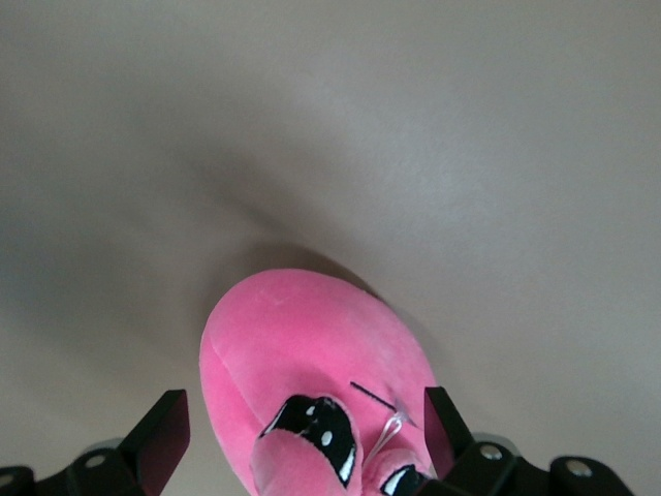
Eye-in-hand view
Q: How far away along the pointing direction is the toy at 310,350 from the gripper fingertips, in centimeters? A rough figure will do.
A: 6cm
